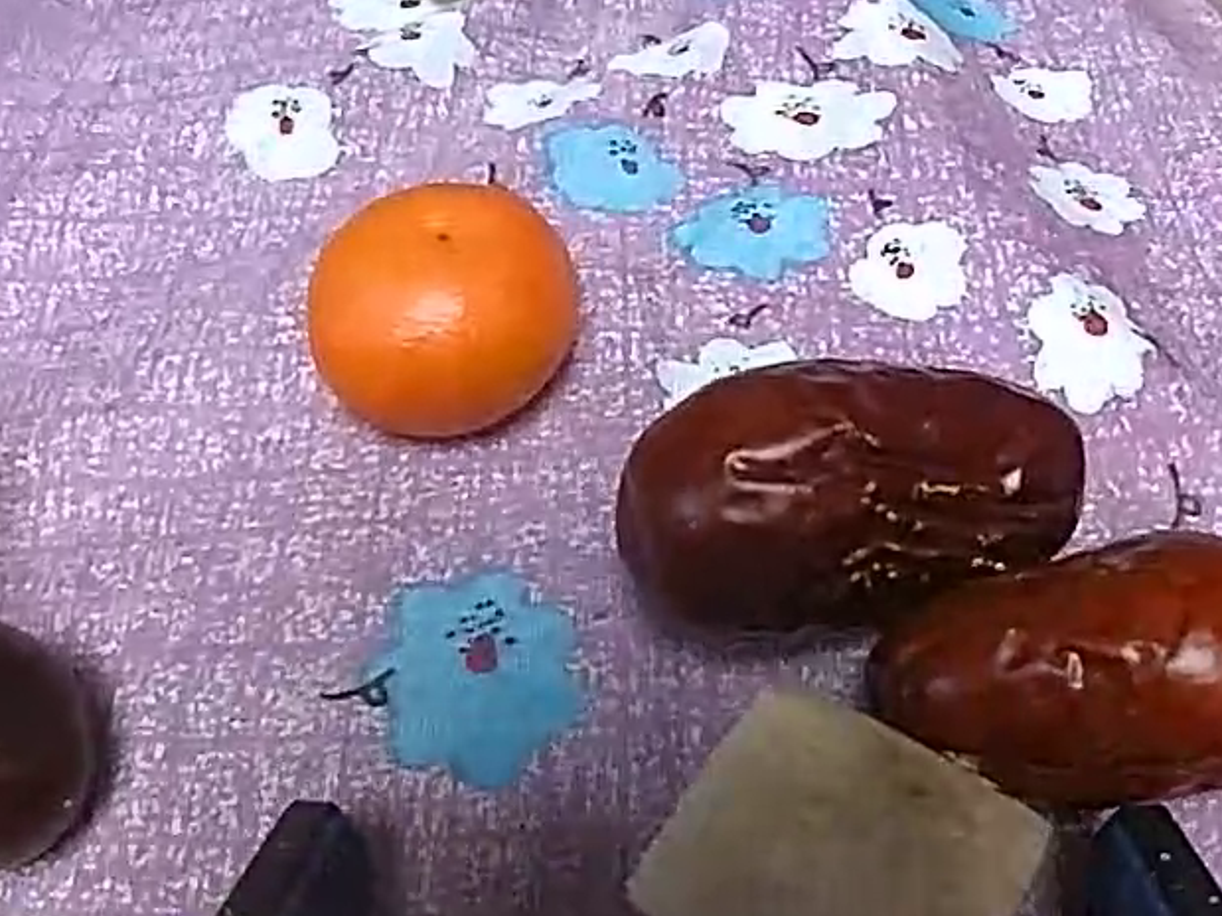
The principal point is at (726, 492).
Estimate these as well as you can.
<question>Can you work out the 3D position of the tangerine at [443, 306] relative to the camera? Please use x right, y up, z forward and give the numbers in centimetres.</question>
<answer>[-3.3, 2.3, 13.8]</answer>
